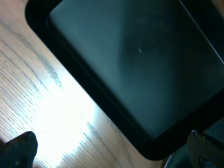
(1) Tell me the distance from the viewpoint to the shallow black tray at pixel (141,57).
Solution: 244 mm
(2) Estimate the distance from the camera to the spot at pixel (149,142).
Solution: 264 mm
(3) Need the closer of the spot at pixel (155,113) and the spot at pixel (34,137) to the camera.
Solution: The spot at pixel (34,137)
